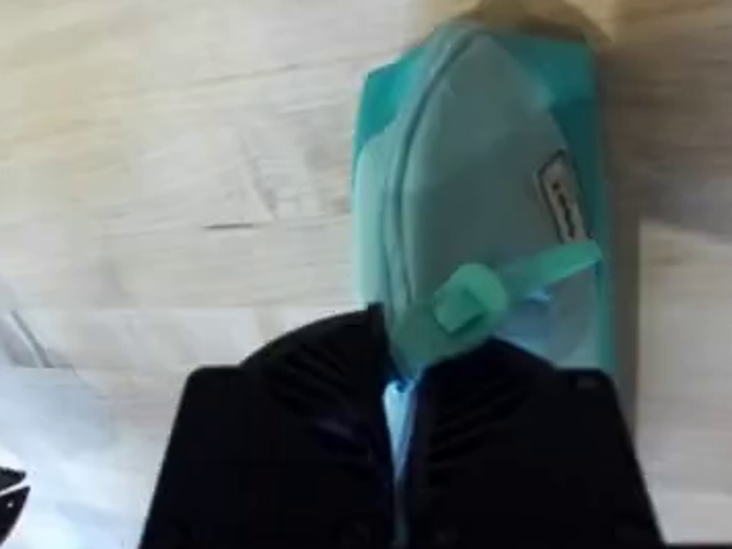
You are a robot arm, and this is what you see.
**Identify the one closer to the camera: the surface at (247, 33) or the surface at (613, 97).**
the surface at (613, 97)

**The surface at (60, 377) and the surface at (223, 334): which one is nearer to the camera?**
the surface at (223, 334)

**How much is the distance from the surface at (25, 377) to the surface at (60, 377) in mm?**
approx. 45 mm

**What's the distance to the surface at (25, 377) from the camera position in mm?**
approx. 544 mm

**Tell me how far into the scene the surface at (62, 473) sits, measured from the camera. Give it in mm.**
approx. 604 mm

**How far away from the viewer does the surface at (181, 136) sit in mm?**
approx. 337 mm

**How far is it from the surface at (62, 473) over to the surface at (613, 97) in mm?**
approx. 532 mm

